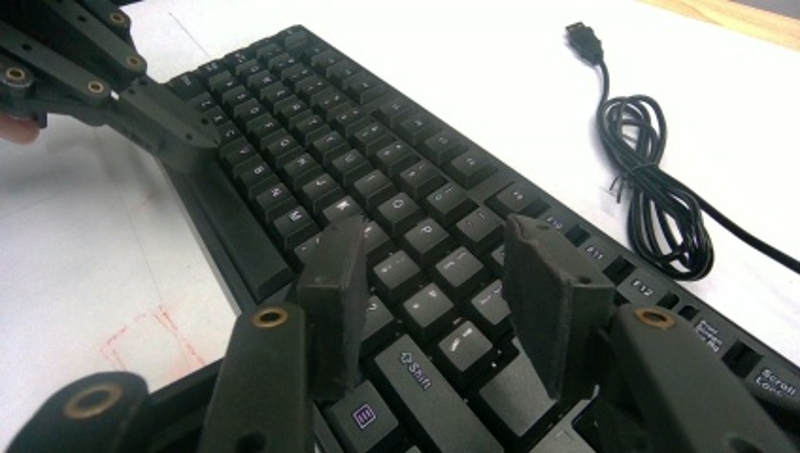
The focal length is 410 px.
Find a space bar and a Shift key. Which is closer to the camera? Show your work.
Space bar: at (265, 270), depth ≈ 16.1 cm
Shift key: at (448, 429), depth ≈ 11.9 cm
Depths: 11.9 < 16.1
Answer: Shift key
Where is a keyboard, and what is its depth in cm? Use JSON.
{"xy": [336, 151], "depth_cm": 20.1}
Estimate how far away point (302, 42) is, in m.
0.280
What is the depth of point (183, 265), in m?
0.189
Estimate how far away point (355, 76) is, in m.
0.240
